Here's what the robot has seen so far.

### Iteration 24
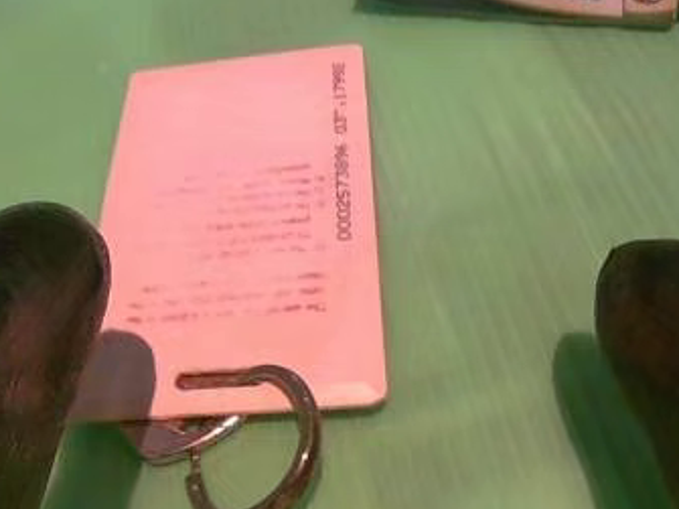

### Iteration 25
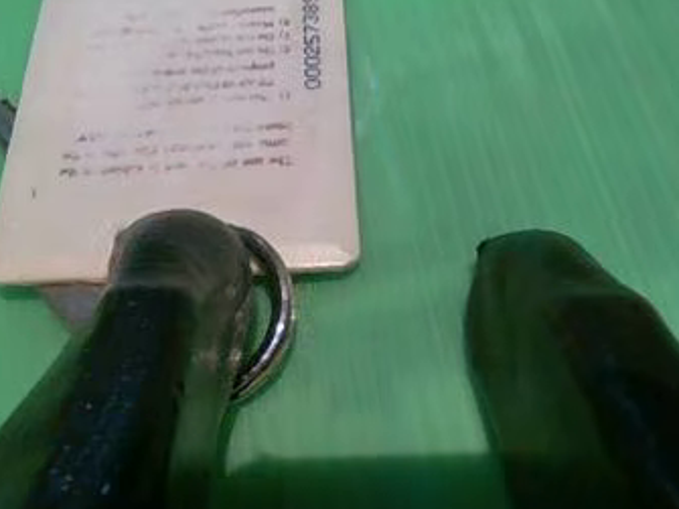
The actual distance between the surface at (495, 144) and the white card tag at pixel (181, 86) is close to 5.0 centimetres.
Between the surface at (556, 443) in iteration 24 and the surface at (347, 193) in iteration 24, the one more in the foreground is the surface at (556, 443) in iteration 24.
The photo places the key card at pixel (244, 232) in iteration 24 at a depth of 14.8 centimetres.
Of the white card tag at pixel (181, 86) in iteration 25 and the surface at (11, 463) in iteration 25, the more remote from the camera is the white card tag at pixel (181, 86) in iteration 25.
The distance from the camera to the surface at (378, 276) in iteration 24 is 14.0 centimetres.
